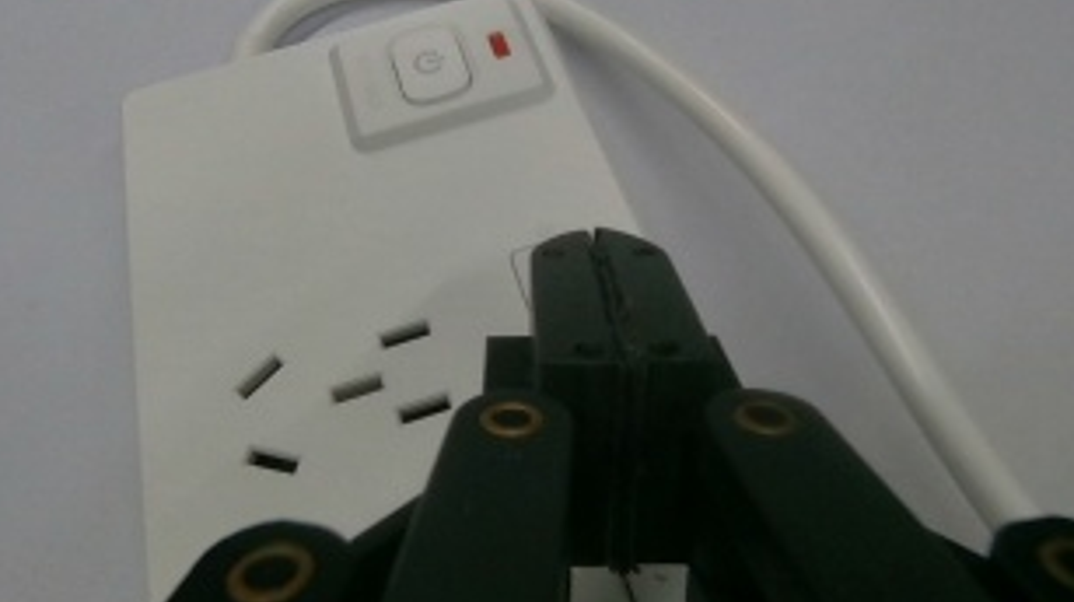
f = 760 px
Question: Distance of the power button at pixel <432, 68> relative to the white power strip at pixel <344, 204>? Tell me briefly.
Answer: roughly 32 millimetres

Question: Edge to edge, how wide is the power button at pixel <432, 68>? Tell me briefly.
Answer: 13 millimetres, roughly.

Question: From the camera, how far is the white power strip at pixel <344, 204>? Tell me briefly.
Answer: Looks like 133 millimetres.

